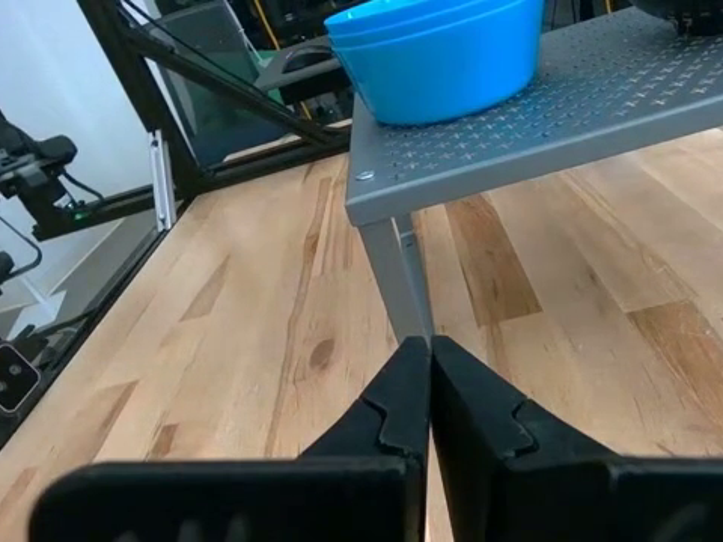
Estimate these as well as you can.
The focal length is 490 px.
How far is point [79, 253] from where the picture was taken? Measure in centimetres. Return JSON.
Answer: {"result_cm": 243.1}
Give me the depth of point [142, 289]. Measure in centimetres. Return JSON.
Answer: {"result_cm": 54.3}
What is the distance between the camera and point [216, 261]? Measure in centimetres. Return JSON.
Answer: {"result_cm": 54.8}
how far away is point [622, 407] from the camera in this shot
Measure in centimetres. Return JSON.
Answer: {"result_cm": 23.9}
Give me the depth of point [187, 283]. Measure in centimetres. Return JSON.
Answer: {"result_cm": 52.1}
Depth reading at point [649, 365]? Measure in centimetres. Return JSON.
Answer: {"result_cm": 25.5}
Straight-line distance, point [649, 365] to point [657, 92]? Measure in centimetres. Return JSON.
Answer: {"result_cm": 14.0}
Checking: how far is point [657, 92] from my camera right now? Measure in centimetres. Return JSON.
Answer: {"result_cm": 20.6}
